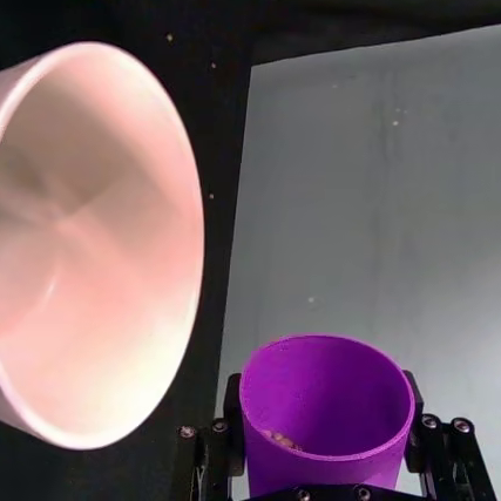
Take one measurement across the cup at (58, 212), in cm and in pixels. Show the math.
Actual size: about 11.2 cm
Edges: (58, 48), (58, 444)
Apparent size = 444 - 48 = 396 px
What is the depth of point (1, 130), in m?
0.111
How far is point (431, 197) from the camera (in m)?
0.785
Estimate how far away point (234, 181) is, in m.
0.497
